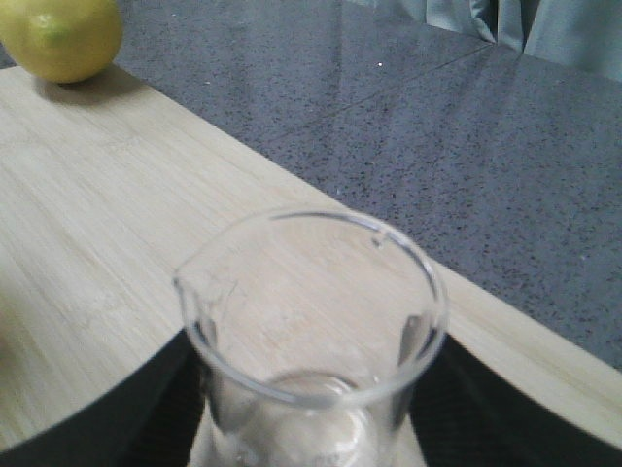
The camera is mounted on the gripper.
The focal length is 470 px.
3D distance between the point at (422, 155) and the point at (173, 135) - 14.4 cm
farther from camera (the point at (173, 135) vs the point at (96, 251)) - the point at (173, 135)
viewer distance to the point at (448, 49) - 44.3 cm
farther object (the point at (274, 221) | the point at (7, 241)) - the point at (7, 241)
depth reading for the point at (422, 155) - 28.8 cm
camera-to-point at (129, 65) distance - 36.9 cm
